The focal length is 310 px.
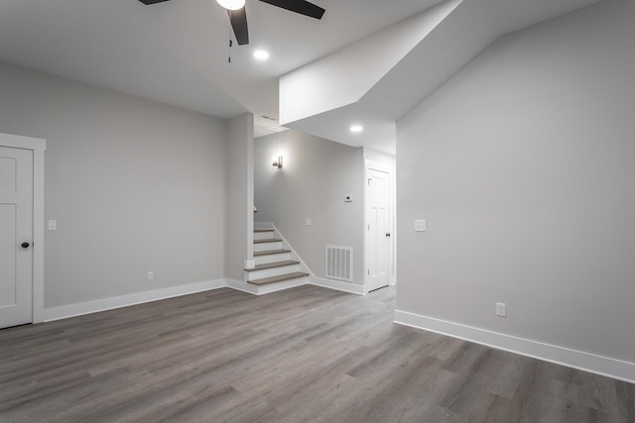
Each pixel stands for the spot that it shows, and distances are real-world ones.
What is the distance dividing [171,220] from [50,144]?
69.8 inches

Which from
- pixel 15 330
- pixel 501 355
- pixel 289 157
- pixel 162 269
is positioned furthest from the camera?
pixel 289 157

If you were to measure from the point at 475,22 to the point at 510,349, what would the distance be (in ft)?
9.85

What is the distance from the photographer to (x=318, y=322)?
3758 millimetres

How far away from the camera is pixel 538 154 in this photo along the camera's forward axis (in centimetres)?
283

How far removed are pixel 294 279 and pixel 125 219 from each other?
281 cm

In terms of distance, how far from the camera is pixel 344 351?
2.96 m

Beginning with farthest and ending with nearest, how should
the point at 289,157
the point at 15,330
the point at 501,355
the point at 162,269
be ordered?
1. the point at 289,157
2. the point at 162,269
3. the point at 15,330
4. the point at 501,355

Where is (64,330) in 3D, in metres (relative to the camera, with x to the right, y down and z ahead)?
(-2.84, 1.34, 3.51)

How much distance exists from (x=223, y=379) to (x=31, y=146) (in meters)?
3.60

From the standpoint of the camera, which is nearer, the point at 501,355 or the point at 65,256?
the point at 501,355

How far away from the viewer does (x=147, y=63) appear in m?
3.62

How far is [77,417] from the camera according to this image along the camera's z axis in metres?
1.98

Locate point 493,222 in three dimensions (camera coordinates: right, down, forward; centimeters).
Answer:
(173, 11, 307)

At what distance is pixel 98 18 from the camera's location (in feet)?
9.17

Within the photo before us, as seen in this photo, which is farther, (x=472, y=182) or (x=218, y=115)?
(x=218, y=115)

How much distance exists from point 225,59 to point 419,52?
6.89 ft

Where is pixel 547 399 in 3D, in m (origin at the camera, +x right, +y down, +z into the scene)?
(1.61, 1.32, 2.18)

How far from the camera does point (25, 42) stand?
316 centimetres

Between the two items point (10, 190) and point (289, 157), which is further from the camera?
point (289, 157)

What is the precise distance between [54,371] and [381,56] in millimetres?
3992

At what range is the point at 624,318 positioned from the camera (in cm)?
245

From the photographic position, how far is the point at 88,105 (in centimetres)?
414
